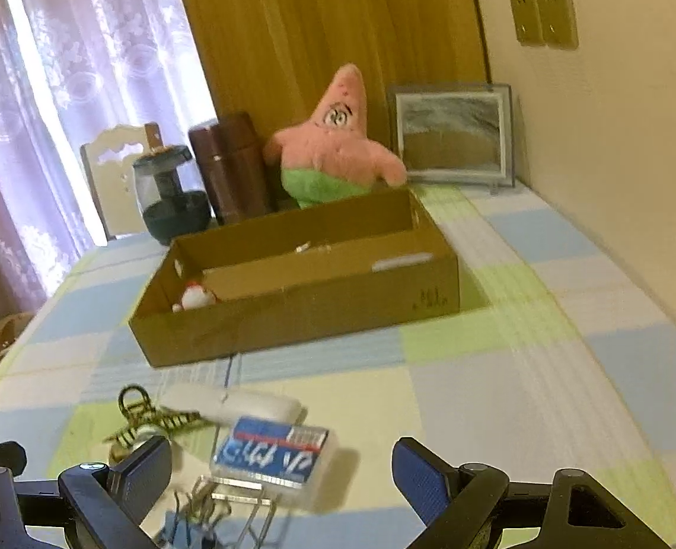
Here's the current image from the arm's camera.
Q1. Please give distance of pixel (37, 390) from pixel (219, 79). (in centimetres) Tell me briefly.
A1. I get 58.2 cm.

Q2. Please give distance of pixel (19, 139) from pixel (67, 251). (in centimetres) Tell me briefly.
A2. I get 55.0 cm.

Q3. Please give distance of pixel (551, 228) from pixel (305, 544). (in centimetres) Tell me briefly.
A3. I get 50.8 cm.

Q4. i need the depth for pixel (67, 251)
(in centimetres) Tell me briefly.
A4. 167.9 cm, roughly.

